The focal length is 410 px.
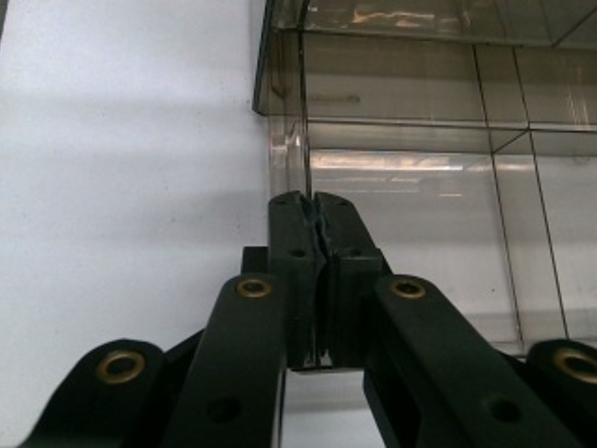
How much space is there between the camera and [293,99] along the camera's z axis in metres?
0.136

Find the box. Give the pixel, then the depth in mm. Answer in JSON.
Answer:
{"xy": [444, 187], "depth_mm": 140}

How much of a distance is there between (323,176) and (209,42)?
6.3cm

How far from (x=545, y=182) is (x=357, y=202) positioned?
0.236 feet

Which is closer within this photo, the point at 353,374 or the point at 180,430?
the point at 180,430

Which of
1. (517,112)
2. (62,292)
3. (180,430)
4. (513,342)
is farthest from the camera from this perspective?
(517,112)

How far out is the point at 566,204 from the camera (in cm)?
14.7

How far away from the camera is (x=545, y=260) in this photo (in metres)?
0.140

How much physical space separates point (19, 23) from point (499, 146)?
170mm

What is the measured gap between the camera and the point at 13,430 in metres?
0.099

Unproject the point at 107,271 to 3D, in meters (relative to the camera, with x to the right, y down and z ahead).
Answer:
(-0.055, 0.014, 0.113)

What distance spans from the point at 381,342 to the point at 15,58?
139mm

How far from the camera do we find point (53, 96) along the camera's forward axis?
12.4 cm

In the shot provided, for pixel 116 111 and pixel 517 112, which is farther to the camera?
pixel 517 112

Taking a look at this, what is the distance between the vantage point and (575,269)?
0.141 m

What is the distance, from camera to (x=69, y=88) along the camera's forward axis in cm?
12.6

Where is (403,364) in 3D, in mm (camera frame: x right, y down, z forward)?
(16, 22, 63)

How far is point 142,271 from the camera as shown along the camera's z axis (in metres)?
0.115
